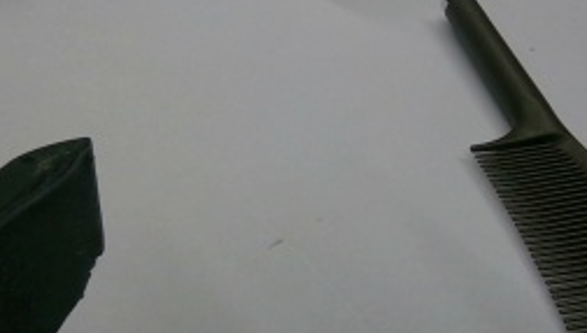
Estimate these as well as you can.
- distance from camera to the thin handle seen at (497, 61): 24 centimeters
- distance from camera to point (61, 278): 8 centimeters
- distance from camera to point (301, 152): 22 centimeters
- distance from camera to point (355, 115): 24 centimeters
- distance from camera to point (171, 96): 24 centimeters
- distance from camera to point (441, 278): 18 centimeters
